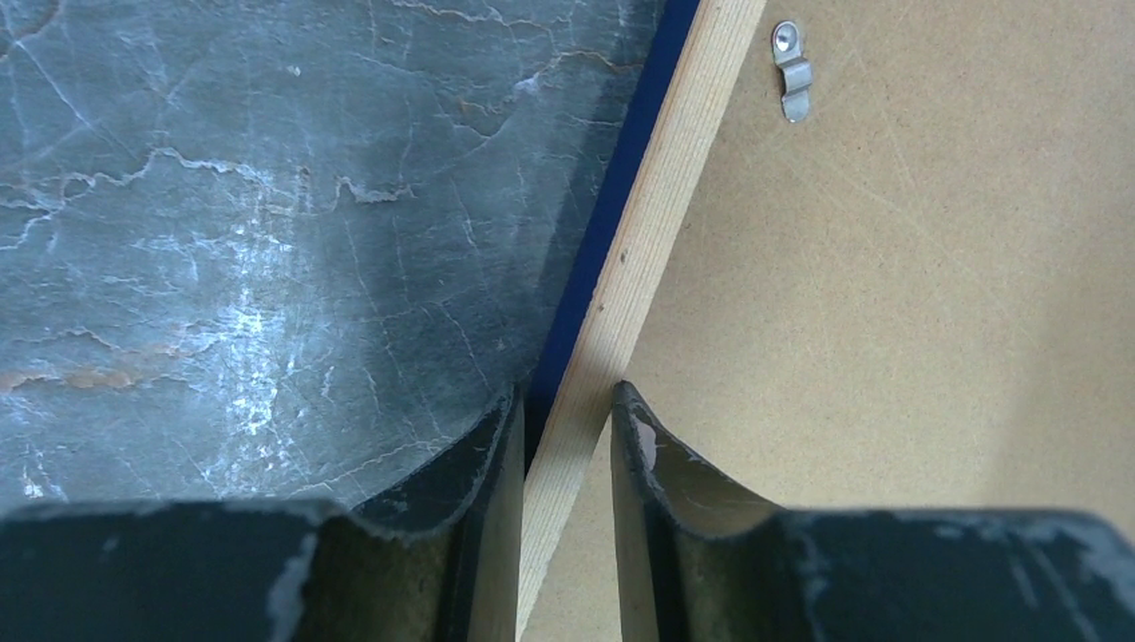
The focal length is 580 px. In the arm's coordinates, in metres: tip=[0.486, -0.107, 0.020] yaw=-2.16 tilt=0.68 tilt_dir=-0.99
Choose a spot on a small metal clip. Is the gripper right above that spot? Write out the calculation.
Small metal clip: pixel (790, 59)
Going straight down, the gripper lands at: (569, 395)
Error right in the image ≈ 0.055 m
Error up in the image ≈ 0.082 m
Image right, in the arm's axes = (cos(yaw), sin(yaw)) = (cos(-2.16), sin(-2.16)) = (-0.556, -0.831)
Image up, in the arm's axes = (-sin(yaw), cos(yaw)) = (0.831, -0.556)
Move = error right × image right + error up × image up = 0.055 × (-0.556, -0.831) + 0.082 × (0.831, -0.556) = (0.038, -0.091) m
New position = tip + move = (0.486, -0.107) + (0.038, -0.091) = (0.524, -0.198) m
Length of the move = √(0.038² + (-0.091)²) = 0.099 m
Lined up (within 0.02 m)? 0.099 ≥ 0.02, so no
